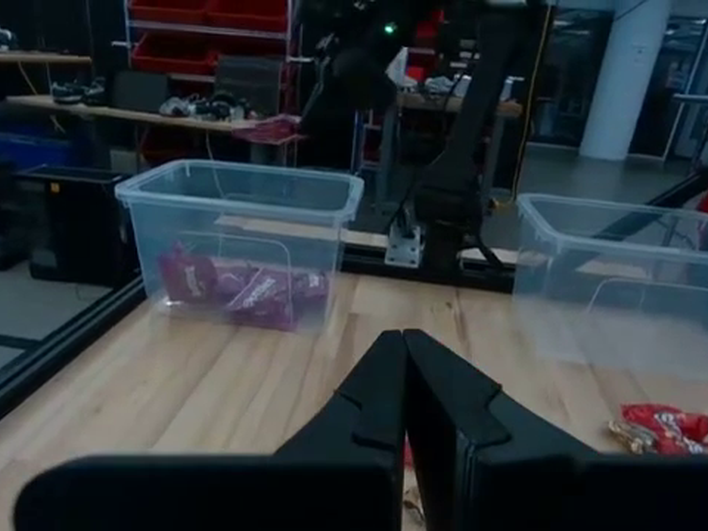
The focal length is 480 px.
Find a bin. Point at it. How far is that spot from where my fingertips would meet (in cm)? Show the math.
Where the fingertips would meet: pixel (396, 353), depth ≈ 11.0 cm
Bin: pixel (239, 223), depth ≈ 49.3 cm
Forward = object depth − fingertip depth = 49.3 − 11.0 = 38.3 cm
Right of the fingertips ≈ -12.7 cm
Down from the fingertips ≈ -6.7 cm
Straight-line distance = √(forward² + right² + down²) = √(38.3² + (-12.7)² + (-6.7)²) = 40.9 cm
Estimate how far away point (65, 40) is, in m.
3.53
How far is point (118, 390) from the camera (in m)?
0.43
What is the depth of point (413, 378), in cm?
8.4
